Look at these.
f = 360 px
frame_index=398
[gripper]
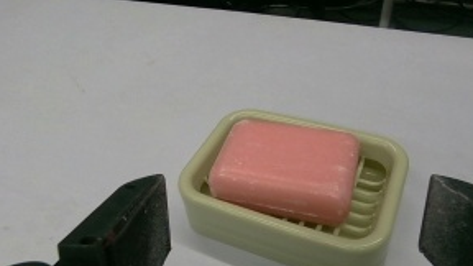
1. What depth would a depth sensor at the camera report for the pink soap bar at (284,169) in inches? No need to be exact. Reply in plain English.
It's about 7 in away.
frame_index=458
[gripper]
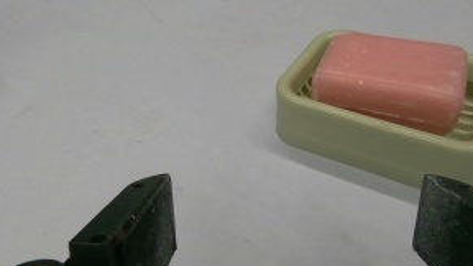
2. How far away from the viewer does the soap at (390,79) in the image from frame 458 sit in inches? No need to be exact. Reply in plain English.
Depth: 7 in.
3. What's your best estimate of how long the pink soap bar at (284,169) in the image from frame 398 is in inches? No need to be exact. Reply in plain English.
close to 3 in
